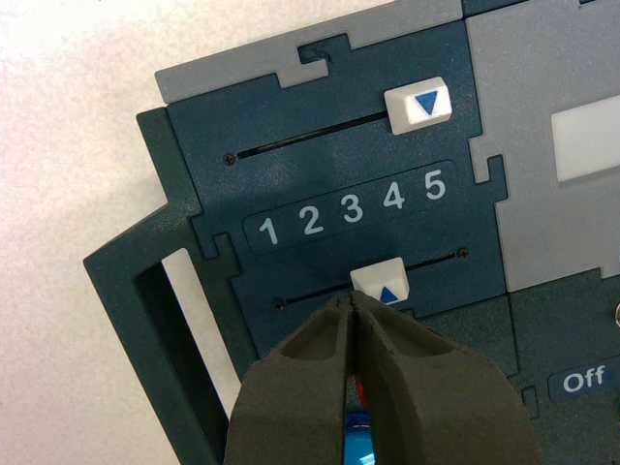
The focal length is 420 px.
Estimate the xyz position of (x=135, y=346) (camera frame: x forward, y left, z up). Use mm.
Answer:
(158, 65, -42)

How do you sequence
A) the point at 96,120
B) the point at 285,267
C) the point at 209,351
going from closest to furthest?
the point at 285,267, the point at 96,120, the point at 209,351

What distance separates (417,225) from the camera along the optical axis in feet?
0.484

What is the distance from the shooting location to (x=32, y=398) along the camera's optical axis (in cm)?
26.3

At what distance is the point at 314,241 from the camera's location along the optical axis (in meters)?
0.148

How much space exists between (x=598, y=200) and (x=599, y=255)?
0.022 meters

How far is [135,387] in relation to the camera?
0.864ft

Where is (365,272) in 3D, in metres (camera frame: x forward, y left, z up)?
(0.147, -0.020, -0.014)

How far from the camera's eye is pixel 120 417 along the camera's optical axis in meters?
0.269

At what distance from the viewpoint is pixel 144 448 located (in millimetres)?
277

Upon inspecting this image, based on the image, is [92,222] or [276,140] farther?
[92,222]

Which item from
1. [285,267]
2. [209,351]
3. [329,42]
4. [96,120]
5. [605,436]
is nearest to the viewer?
[329,42]

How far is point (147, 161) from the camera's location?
0.224m

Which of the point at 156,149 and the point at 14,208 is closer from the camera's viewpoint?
the point at 156,149

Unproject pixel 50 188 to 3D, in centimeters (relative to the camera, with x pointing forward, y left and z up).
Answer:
(22.7, 13.8, 2.4)

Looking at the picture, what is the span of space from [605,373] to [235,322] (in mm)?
153

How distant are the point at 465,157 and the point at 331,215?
1.96 inches

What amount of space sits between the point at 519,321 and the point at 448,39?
10.7 cm

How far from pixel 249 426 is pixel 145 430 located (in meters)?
0.251

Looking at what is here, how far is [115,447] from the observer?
0.276 m

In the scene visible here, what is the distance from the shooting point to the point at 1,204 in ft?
0.750

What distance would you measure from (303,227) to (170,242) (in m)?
0.046

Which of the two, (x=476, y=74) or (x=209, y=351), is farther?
(x=209, y=351)
